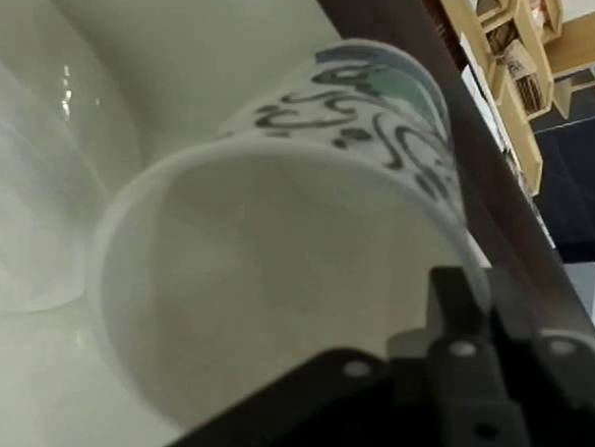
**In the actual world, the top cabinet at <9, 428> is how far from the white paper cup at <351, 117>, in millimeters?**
259 mm

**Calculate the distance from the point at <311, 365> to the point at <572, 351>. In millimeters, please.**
44 mm

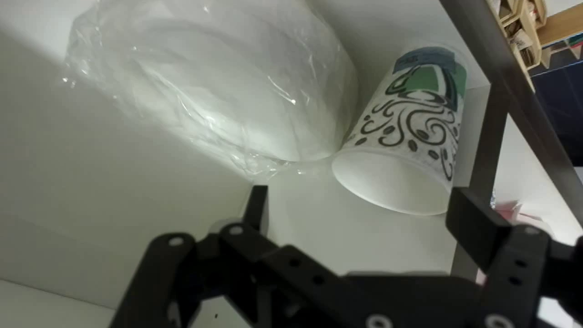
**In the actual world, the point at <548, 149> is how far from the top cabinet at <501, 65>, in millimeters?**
141 mm

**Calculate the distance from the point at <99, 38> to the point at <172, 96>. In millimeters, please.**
81 mm

